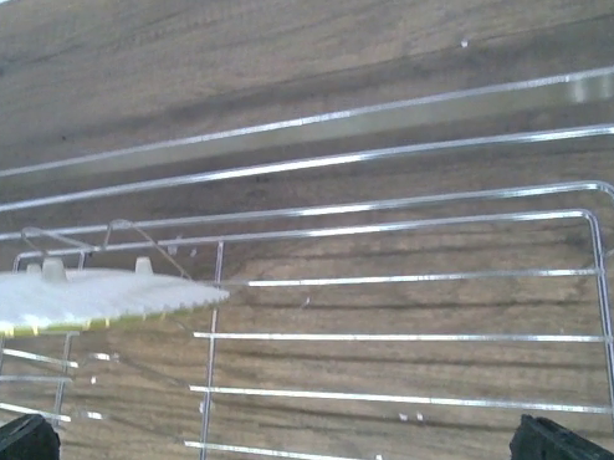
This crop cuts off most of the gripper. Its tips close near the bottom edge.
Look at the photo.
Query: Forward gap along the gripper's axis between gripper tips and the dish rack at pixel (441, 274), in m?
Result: About 0.169 m along the axis.
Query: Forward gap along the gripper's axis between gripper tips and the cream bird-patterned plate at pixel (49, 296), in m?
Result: About 0.081 m along the axis.
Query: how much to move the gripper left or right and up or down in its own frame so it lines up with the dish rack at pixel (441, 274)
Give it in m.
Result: The in-plane displacement from the gripper axis to the dish rack at pixel (441, 274) amounts to 0.086 m right and 0.042 m down.
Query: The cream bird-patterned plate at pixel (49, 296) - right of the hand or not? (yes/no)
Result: no
